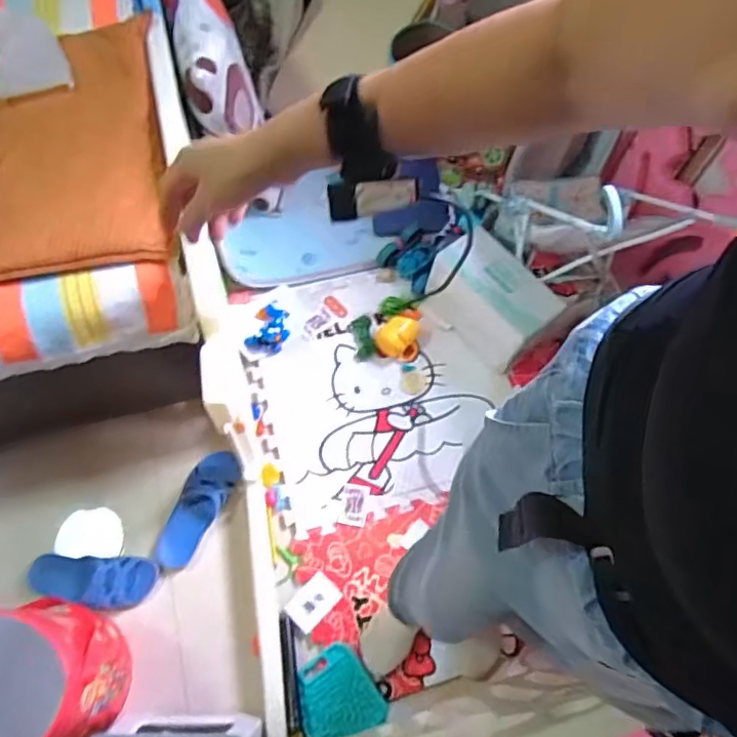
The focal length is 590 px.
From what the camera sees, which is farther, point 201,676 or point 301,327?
point 301,327

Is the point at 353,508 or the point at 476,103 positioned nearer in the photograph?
the point at 476,103

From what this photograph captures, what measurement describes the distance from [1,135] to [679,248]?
140.3 cm

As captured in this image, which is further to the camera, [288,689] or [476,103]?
[288,689]

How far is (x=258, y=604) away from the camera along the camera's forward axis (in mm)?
1237

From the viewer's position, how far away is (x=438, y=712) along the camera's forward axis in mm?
1005

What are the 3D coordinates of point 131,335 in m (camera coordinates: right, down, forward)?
(-0.402, -0.056, 0.987)

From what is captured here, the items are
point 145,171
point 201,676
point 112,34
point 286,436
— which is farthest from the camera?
point 286,436

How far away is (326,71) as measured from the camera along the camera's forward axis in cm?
162.9

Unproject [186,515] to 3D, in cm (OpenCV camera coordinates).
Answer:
(-40.5, 32.5, 130.2)

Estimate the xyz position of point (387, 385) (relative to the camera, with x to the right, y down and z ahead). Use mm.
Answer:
(46, 42, 1435)

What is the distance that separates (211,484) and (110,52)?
87.3 cm

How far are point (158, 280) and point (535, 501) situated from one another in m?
0.75

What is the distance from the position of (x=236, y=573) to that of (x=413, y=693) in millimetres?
429

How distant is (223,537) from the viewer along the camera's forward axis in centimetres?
128.9

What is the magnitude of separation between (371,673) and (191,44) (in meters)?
1.34

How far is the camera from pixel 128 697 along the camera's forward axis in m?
1.18

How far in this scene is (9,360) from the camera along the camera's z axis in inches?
36.78

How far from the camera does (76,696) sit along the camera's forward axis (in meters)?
0.89

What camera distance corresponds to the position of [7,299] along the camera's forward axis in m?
0.90

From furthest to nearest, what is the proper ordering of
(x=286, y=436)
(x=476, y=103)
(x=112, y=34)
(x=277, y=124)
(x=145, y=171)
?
(x=286, y=436)
(x=112, y=34)
(x=145, y=171)
(x=277, y=124)
(x=476, y=103)

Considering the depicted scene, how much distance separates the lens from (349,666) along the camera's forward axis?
118.4cm

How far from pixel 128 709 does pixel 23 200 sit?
988 millimetres
